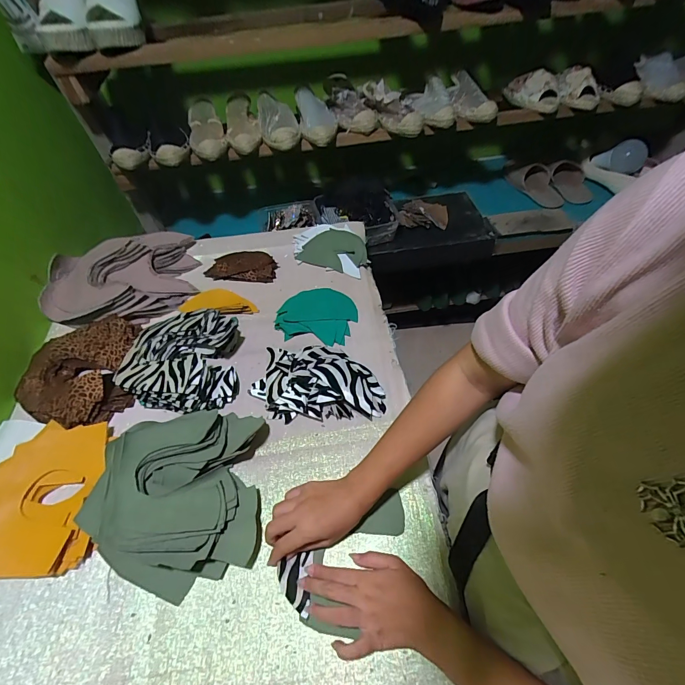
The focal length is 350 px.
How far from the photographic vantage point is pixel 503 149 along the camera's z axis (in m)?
1.19

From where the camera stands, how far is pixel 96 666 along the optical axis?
0.38 meters

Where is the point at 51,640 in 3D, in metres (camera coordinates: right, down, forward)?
(-0.324, 0.332, 0.393)

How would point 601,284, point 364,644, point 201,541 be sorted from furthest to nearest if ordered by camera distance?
point 201,541
point 364,644
point 601,284

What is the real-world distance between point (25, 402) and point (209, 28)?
2.603ft

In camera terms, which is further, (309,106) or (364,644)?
(309,106)

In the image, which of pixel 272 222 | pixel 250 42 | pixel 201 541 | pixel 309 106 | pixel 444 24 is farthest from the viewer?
pixel 272 222

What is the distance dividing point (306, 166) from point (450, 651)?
1128 mm

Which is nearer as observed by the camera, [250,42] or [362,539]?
[362,539]

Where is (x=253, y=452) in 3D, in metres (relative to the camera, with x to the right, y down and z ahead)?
(-0.127, 0.158, 0.506)

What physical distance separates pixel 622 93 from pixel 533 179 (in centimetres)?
27.2

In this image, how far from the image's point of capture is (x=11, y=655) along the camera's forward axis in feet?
1.27

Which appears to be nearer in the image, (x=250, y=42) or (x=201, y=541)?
(x=201, y=541)

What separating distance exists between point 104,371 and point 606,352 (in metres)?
0.66

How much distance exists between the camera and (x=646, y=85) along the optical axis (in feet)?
2.63

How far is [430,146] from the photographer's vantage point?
110.9 centimetres

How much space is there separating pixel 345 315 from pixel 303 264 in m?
0.17

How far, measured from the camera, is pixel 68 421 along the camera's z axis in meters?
0.52

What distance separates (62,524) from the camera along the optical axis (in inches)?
17.13

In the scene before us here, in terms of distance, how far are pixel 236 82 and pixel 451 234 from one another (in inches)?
26.50

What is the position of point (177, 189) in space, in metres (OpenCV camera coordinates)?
(-0.516, -0.477, 1.106)

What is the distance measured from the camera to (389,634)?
35.5cm

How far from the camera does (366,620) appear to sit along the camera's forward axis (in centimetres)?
36.3
